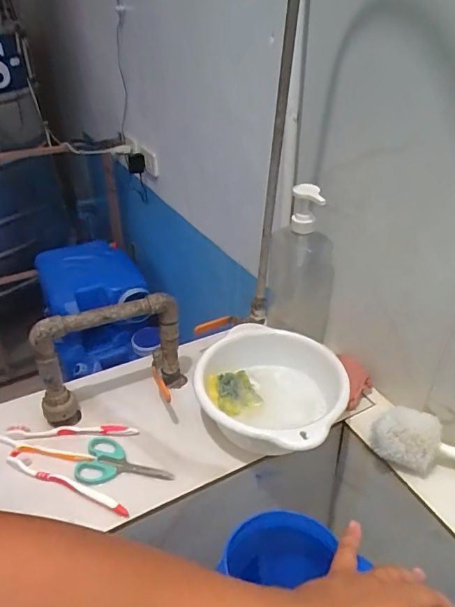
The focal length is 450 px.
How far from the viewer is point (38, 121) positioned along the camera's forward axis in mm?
1712

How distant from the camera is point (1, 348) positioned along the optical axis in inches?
73.12

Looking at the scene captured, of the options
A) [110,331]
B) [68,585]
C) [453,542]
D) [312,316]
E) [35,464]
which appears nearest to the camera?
[68,585]

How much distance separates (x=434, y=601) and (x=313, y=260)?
433 millimetres

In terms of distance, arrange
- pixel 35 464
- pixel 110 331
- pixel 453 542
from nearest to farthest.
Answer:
pixel 453 542
pixel 35 464
pixel 110 331

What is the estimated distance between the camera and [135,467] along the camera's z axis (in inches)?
22.67

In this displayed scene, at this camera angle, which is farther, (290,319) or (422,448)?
(290,319)

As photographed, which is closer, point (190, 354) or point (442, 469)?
point (442, 469)

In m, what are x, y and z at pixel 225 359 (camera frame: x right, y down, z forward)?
(-0.003, 0.086, 0.684)

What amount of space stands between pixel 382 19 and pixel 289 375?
0.485m

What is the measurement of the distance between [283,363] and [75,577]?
0.466 metres

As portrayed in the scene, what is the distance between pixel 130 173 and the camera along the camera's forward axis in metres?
1.572

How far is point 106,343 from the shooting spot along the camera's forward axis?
1.572 meters

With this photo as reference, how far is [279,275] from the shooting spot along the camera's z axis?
726 mm

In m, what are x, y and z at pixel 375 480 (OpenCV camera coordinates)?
(0.201, 0.239, 0.608)

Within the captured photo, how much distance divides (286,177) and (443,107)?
0.241 meters

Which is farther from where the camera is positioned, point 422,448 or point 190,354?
point 190,354

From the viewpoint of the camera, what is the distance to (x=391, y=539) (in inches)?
22.73

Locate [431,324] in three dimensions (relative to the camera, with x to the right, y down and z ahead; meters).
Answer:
(0.280, 0.028, 0.616)

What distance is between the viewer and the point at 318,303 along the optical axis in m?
0.725

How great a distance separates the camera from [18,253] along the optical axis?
1748mm

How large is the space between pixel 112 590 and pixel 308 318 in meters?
0.540

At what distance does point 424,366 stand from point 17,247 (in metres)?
1.592
